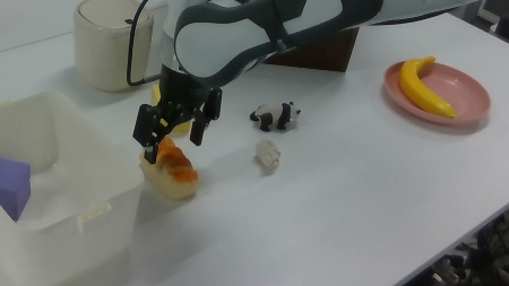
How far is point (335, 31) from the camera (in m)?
0.700
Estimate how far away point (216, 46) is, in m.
0.770
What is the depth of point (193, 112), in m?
1.013
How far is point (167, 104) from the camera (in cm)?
98.3
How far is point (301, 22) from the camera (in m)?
0.711
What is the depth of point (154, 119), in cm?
97.5
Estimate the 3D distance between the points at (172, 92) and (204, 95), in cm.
4.6
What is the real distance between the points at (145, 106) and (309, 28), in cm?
33.4
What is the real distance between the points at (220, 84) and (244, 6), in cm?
10.3
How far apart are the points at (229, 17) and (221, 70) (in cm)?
6.3
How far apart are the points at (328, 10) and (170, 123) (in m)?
0.369
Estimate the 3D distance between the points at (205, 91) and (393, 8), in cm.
34.9
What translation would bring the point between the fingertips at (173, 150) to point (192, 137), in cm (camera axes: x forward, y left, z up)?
2.5, -3.1, 1.8
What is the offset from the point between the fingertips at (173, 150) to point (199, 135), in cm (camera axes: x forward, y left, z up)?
0.9, -4.1, 2.4
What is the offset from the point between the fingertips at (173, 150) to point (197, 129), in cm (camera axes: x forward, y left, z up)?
1.0, -3.7, 3.2
